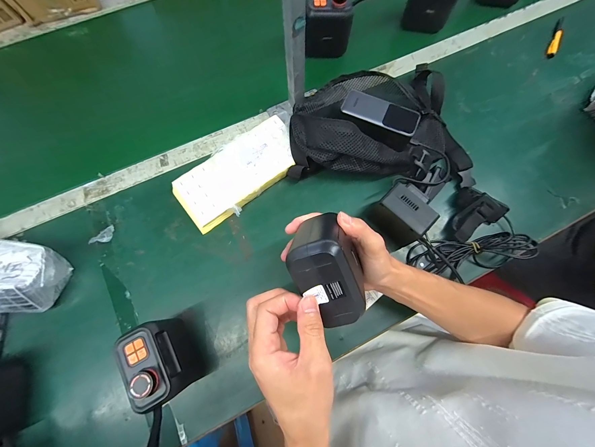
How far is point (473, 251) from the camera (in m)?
0.378
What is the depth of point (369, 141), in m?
0.394
